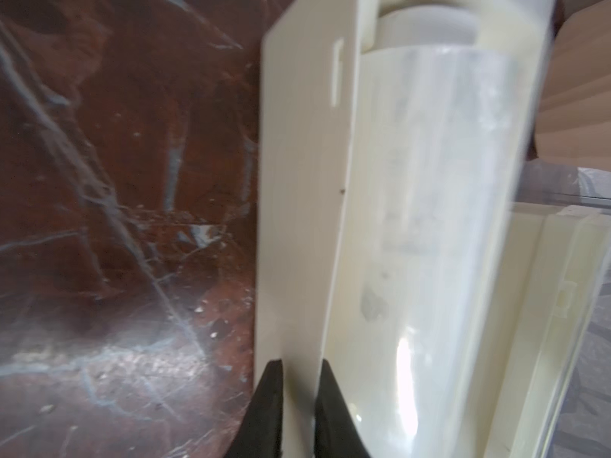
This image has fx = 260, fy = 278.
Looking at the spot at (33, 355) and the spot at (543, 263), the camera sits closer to the spot at (33, 355).
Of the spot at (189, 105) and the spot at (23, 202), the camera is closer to the spot at (23, 202).
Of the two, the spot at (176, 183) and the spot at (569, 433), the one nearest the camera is the spot at (176, 183).
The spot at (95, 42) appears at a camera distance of 77 millimeters.
